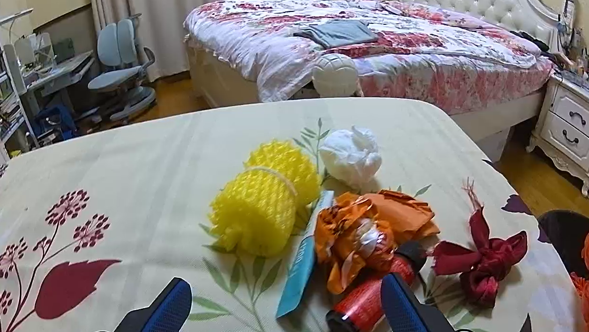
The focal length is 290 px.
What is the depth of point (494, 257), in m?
0.144
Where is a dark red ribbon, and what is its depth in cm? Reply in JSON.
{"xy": [485, 266], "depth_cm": 14.4}
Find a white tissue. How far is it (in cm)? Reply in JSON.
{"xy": [351, 155], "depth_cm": 20.8}
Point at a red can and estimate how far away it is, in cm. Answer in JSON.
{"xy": [356, 316], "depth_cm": 12.6}
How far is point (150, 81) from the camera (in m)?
2.426
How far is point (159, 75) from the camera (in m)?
2.447
